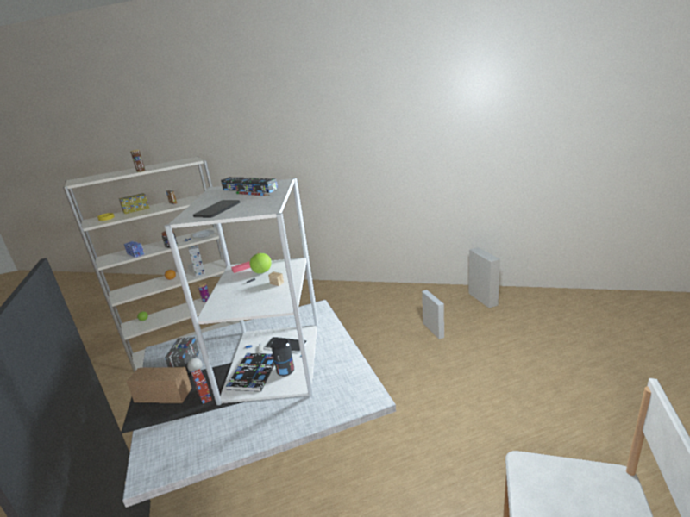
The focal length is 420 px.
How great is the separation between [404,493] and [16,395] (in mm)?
1593

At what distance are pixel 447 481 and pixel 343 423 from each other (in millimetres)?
1027

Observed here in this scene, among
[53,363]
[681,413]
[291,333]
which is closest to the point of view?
[53,363]

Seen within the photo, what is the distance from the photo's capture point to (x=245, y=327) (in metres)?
1.834

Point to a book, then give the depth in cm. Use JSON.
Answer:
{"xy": [252, 372], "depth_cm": 150.1}

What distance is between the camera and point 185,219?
1191 mm

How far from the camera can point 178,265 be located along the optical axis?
1.197m

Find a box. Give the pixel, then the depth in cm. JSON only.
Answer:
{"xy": [249, 184], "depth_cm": 139.3}

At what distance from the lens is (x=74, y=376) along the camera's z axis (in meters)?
1.531

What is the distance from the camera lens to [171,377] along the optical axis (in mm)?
1413

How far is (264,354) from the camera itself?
62.68 inches

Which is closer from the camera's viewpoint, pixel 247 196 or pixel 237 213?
pixel 237 213

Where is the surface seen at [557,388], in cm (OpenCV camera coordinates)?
(123.5, 75.4, 246.4)

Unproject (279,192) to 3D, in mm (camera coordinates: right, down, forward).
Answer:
(-211, -211, 1357)

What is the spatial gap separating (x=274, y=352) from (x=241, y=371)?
0.546ft

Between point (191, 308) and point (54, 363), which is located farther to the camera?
point (54, 363)

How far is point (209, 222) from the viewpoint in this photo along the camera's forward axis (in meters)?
1.155

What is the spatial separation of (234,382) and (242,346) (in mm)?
232

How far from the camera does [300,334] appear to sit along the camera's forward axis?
129.6 cm
